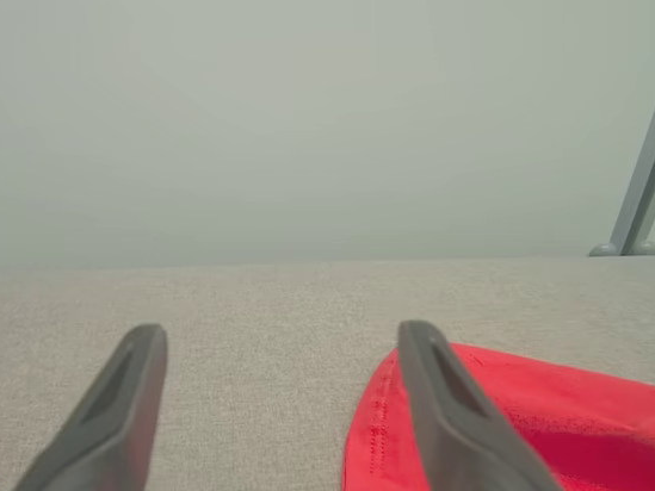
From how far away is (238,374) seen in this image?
0.334 m

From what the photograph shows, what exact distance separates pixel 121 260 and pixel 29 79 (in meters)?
0.251

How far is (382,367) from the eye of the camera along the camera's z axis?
337 millimetres

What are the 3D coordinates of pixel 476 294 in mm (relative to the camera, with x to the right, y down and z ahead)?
(111, 38, 447)

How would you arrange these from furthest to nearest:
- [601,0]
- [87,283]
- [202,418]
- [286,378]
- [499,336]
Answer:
1. [601,0]
2. [87,283]
3. [499,336]
4. [286,378]
5. [202,418]

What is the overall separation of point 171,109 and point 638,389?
0.583 meters

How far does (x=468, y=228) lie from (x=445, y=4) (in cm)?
29.9

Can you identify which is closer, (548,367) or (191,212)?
(548,367)

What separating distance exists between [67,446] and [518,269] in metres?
0.460

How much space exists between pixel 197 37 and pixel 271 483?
563mm

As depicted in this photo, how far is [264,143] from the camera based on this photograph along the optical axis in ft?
2.476

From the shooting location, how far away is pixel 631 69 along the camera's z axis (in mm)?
799

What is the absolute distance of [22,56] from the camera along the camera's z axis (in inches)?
26.06

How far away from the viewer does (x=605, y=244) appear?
0.914m

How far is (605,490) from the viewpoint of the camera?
0.860ft

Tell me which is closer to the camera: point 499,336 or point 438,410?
point 438,410

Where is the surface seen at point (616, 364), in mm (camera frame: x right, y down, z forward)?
(180, 75, 371)

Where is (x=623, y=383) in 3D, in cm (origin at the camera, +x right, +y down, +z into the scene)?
(16.8, 7.9, 33.7)

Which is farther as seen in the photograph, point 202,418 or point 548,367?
point 548,367

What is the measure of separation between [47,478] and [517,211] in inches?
33.51

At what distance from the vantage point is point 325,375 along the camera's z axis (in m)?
0.339

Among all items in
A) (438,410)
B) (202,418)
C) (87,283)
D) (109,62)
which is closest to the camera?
(438,410)

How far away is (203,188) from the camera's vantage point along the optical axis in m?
0.766
